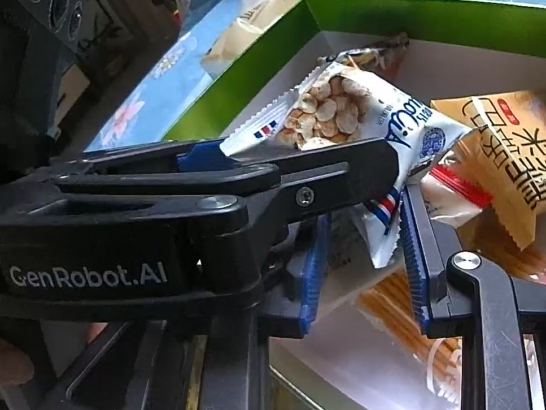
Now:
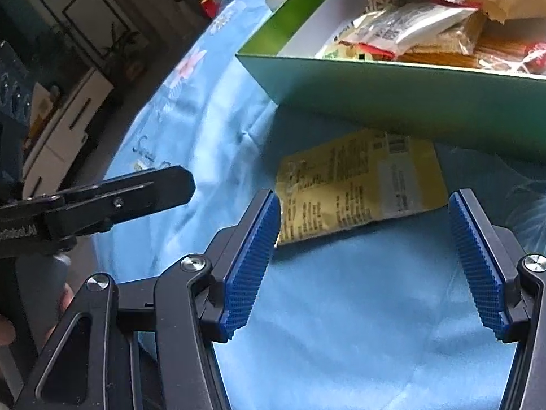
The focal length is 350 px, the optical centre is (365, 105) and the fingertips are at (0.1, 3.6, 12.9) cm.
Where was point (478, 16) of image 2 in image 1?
[483, 219]
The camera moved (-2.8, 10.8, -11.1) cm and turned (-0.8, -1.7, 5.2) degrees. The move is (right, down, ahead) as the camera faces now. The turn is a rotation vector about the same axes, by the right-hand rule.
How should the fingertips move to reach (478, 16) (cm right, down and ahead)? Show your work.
In image 1: (483, 219)
Lens distortion: significant, but it mostly cancels in the depth
Corrected for the turn = (483, 219) rotated by (0.8, 1.7, -5.2) degrees = (504, 203)
Parallax in y = 203 - 16 = 187 px
Pixels from centre = 203 - 105 = 98 px
Depth = (focal length · move down - pixels from centre · move ahead) / parallax = (350 · 10.8 - 98 · (-11.1)) / 187 = (3780 - (-1087.8)) / 187 = 4867.8 / 187 = 26.0 cm
Right of the camera ≈ 9.0 cm
Down from the camera ≈ -7.1 cm
From the fingertips = (right, down, depth) - fingertips = (9.0, -7.1, 26.0) - (0.1, 3.6, 12.9) = (8.9, -10.7, 13.1) cm
Between the fingers? no
